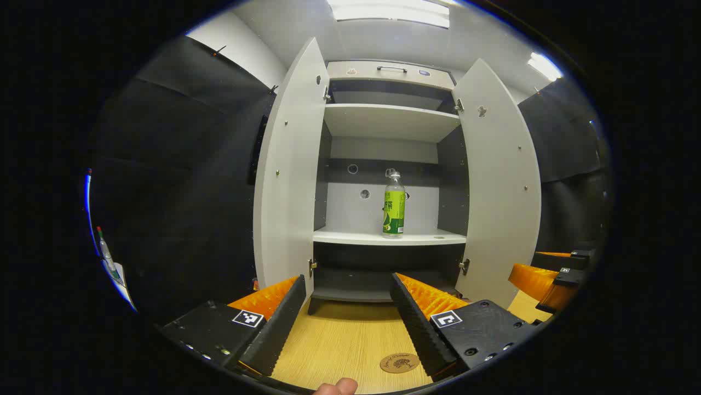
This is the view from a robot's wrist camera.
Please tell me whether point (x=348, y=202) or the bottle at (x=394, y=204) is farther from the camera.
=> point (x=348, y=202)
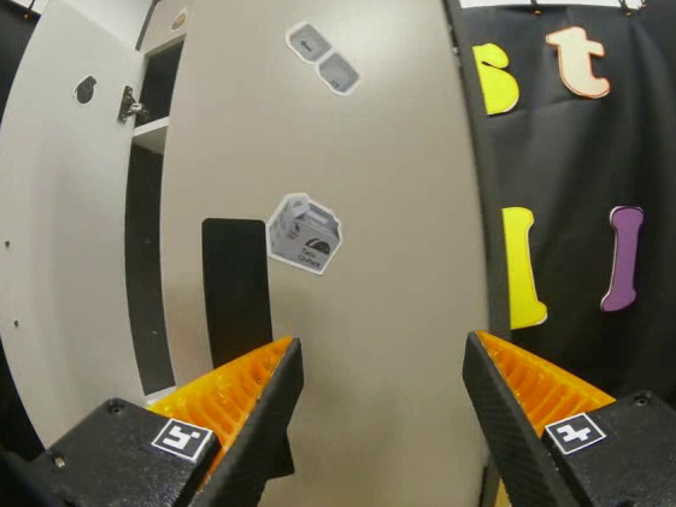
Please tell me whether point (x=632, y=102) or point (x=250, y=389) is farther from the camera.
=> point (x=632, y=102)
